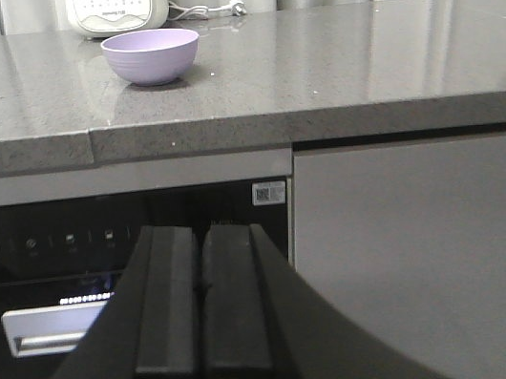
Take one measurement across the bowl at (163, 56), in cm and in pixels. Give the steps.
Actual size ~ 11.5 cm
Opposite edges: (107, 60), (195, 54)
Apparent size = sqrt((195 - 107)**2 + (60 - 54)**2) = 88 px
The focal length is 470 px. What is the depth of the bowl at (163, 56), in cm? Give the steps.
Distance from the camera = focal length * actual size / apparent size = 470 * 11.5 / 88 = 61.4 cm
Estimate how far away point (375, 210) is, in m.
0.588
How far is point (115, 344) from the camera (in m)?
0.074
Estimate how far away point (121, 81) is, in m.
0.678
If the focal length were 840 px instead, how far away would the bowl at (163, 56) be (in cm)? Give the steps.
Distance from the camera = focal length * actual size / apparent size = 840 * 11.5 / 88 = 109.8 cm
